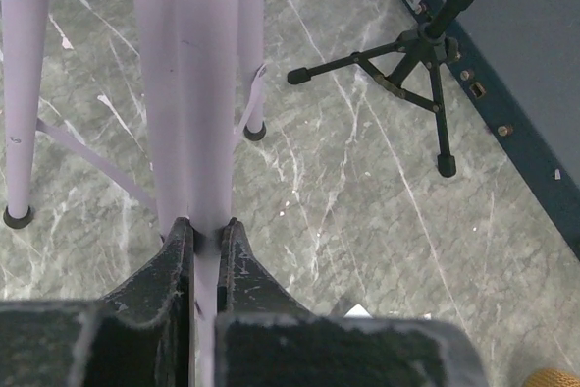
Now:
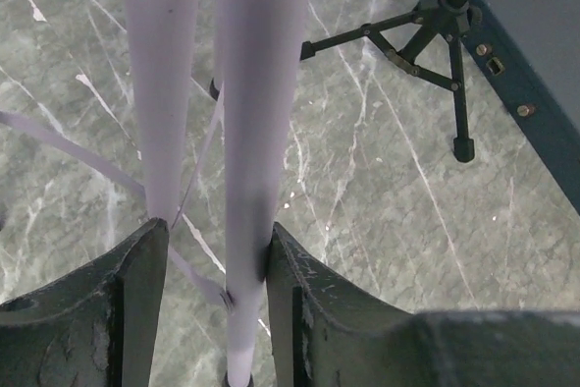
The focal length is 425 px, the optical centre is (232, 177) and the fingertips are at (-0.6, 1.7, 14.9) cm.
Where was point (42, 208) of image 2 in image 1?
[66, 211]
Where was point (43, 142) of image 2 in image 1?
[71, 153]
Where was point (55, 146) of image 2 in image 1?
[82, 157]
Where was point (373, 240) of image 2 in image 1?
[360, 245]
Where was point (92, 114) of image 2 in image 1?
[111, 130]
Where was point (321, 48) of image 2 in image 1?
[316, 73]
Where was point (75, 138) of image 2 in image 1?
[96, 150]
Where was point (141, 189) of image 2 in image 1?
[152, 196]
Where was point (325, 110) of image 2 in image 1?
[319, 129]
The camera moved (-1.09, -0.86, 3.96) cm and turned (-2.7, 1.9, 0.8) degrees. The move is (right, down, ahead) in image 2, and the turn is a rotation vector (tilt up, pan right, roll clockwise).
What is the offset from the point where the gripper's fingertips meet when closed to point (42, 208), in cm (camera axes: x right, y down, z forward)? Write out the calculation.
Same point in image 1: (66, 211)
Lens distortion: small
Without the rotation = (66, 211) rotated by (2.7, -1.9, -0.8) degrees = (50, 194)
Disparity in y = 194 − 208 = -14 px
Pixels from centre = 194 − 177 = 17 px
Depth = (focal length × move down − pixels from centre × move ahead) / disparity = (425 × (-0.86) − 17 × 3.96) / (-14) = (-365.5 − 67.32) / (-14) = -432.82 / (-14) = 30.9 cm
Right of the camera = (x − centre x) × depth / focal length = (42 − 232) × 30.9 / 425 = -13.8 cm
Down from the camera = (y − centre y) × depth / focal length = (208 − 177) × 30.9 / 425 = 2.3 cm
From the fingertips = (right, down, depth) − fingertips = (-13.8, 2.3, 30.9) − (-0.6, 1.7, 14.9) = (-13.2, 0.6, 16.0) cm
Between the fingers? no
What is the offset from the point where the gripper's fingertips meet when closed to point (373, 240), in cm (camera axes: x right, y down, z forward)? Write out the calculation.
Same point in image 1: (360, 245)
Lens distortion: small
Without the rotation = (360, 245) rotated by (2.7, -1.9, -0.8) degrees = (345, 222)
Disparity in x = 345 − 373 = -28 px
Pixels from centre = 345 − 232 = 113 px
Depth = (focal length × move right − pixels from centre × move ahead) / disparity = (425 × (-1.09) − 113 × 3.96) / (-28) = (-463.25 − 447.48) / (-28) = -910.73 / (-28) = 32.5 cm
Right of the camera = (x − centre x) × depth / focal length = (373 − 232) × 32.5 / 425 = 10.8 cm
Down from the camera = (y − centre y) × depth / focal length = (240 − 177) × 32.5 / 425 = 4.8 cm
From the fingertips = (right, down, depth) − fingertips = (10.8, 4.8, 32.5) − (-0.6, 1.7, 14.9) = (11.4, 3.1, 17.6) cm
Between the fingers? no
